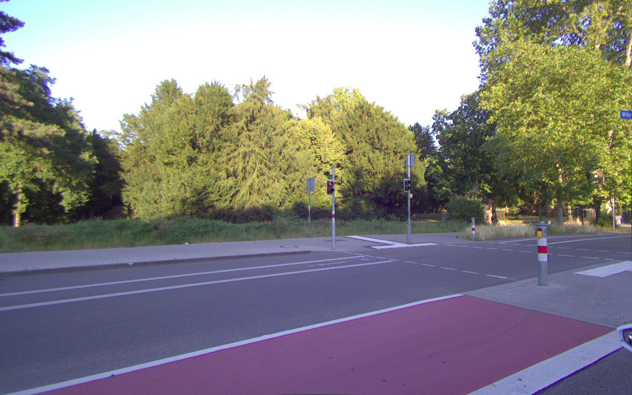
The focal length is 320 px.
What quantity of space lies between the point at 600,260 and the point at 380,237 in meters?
9.68

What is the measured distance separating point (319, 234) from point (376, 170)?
2408 centimetres

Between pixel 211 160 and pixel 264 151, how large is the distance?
18.8 feet

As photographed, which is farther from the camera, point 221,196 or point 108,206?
point 108,206

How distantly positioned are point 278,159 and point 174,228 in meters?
19.1

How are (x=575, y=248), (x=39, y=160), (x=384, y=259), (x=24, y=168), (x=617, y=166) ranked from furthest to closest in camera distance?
1. (x=24, y=168)
2. (x=39, y=160)
3. (x=617, y=166)
4. (x=575, y=248)
5. (x=384, y=259)

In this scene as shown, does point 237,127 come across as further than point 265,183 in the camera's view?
Yes

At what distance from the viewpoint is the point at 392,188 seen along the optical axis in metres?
37.2

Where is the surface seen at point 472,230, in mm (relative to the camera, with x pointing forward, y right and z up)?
(18144, 8622, -1641)

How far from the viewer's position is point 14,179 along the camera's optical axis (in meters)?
30.9

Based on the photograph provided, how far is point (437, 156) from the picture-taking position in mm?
49550

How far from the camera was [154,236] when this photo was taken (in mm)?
14631

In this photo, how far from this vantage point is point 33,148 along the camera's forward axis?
28396 millimetres

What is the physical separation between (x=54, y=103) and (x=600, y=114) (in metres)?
50.1

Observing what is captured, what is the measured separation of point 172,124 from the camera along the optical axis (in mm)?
31840

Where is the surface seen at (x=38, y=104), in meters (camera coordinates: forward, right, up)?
(33.36, -28.87, 9.44)

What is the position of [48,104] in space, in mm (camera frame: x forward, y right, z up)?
(34400, -28693, 9698)

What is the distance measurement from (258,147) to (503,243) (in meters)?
26.6

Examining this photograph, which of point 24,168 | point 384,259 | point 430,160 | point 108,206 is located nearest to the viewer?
point 384,259

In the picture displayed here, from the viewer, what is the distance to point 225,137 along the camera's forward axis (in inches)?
1415

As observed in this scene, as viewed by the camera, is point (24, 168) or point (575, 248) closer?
point (575, 248)

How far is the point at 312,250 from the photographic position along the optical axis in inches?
503

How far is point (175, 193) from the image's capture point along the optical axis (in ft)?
106
